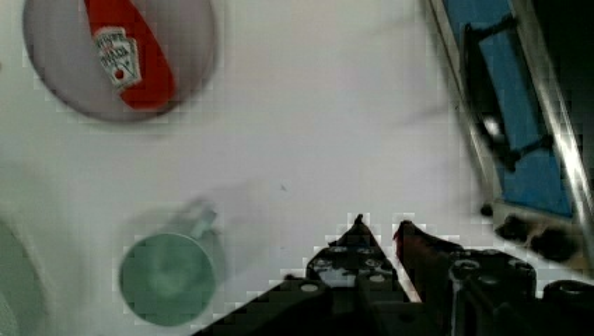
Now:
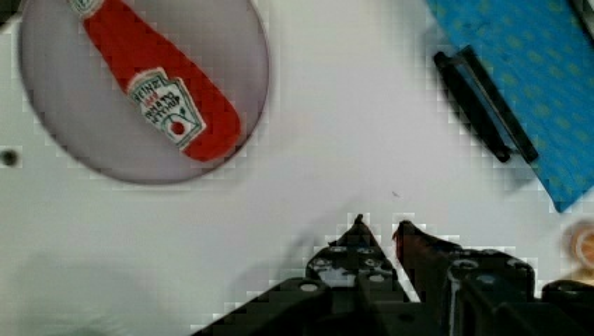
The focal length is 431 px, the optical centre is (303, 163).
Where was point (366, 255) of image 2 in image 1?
on the gripper
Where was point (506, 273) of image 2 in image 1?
on the gripper
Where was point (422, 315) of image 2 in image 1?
on the gripper
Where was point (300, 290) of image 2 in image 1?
on the gripper
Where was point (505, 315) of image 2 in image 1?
on the gripper
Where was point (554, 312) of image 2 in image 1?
on the gripper
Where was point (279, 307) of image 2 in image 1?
on the gripper
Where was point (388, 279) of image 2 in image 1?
on the gripper
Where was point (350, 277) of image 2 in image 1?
on the gripper
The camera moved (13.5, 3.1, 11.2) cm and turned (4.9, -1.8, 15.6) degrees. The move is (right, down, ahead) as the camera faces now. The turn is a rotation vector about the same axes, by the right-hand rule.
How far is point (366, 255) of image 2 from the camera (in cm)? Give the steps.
Same point in image 1: it moves with the camera, so can't triangulate
Depth ~ 13.2 cm
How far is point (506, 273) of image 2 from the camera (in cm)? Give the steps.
Same point in image 1: it moves with the camera, so can't triangulate
Depth ~ 12.0 cm
